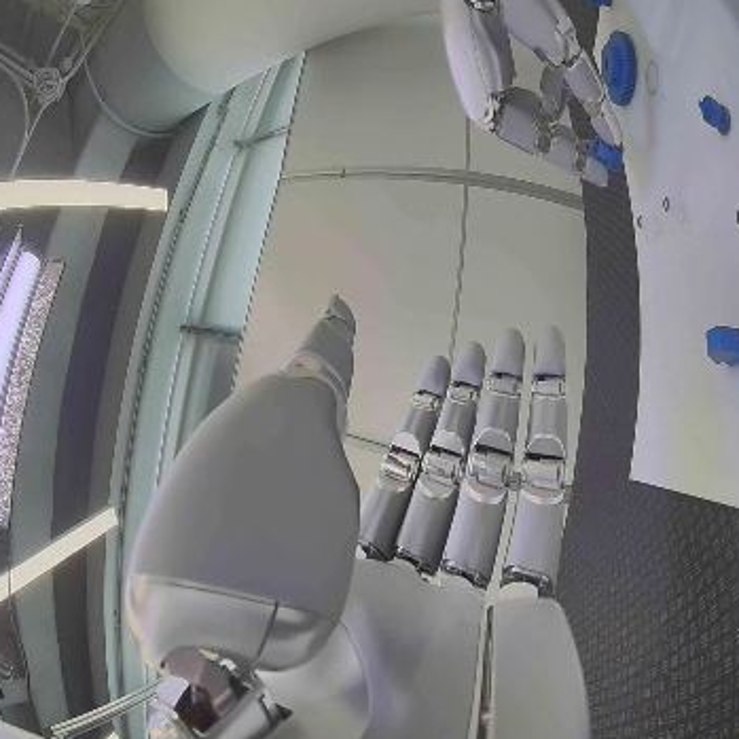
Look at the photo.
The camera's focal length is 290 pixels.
[INFO] closest between point (276, 81) and point (367, 236): point (367, 236)
[INFO] point (464, 151) depth estimate (centimeters): 102.0
[INFO] direct distance point (464, 151)–point (424, 225) (centimeters): 32.2
[INFO] estimated depth of point (145, 331) (centimeters): 155.2
[INFO] viewer distance to point (481, 164) (centimeters): 99.8
[INFO] point (424, 225) depth value (centimeters): 104.8
[INFO] point (348, 214) depth estimate (centimeters): 114.4
[INFO] true distance point (481, 164) to point (276, 81) (centimeters): 208.6
